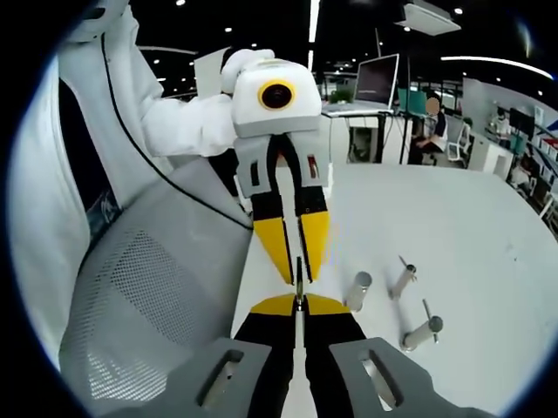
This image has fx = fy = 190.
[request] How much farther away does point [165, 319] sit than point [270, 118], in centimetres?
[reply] 2.1 cm.
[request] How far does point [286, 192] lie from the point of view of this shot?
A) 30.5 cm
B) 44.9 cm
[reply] B
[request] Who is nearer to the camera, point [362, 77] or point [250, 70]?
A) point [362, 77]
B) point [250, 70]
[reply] B
